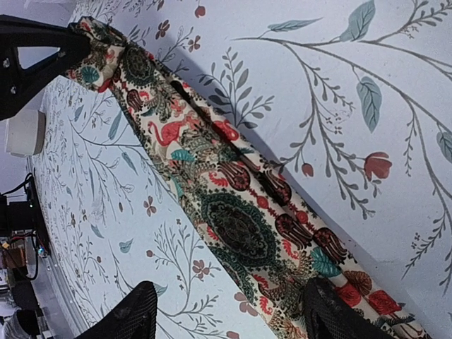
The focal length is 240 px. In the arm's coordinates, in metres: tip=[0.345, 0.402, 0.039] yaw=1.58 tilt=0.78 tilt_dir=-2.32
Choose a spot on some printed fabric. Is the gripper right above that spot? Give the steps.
Printed fabric: pixel (269, 240)
Going straight down, the gripper lands at: (248, 279)
Offset right in the picture: about 0.009 m
Offset up in the picture: about 0.020 m
Picture right, in the arm's axes = (cos(yaw), sin(yaw)) = (cos(1.58), sin(1.58)) = (-0.009, 1.000)
Picture up, in the arm's axes = (-sin(yaw), cos(yaw)) = (-1.000, -0.009)
Move = offset right * picture right + offset up * picture up = 0.009 * (-0.009, 1.000) + 0.020 * (-1.000, -0.009) = (-0.020, 0.009) m
Goal = tip + move = (0.345, 0.402) + (-0.020, 0.009) = (0.325, 0.411) m
Distance to move = sqrt((-0.020)^2 + 0.009^2) = 0.022 m
Lined up (within 0.02 m)? 0.022 >= 0.02, so no
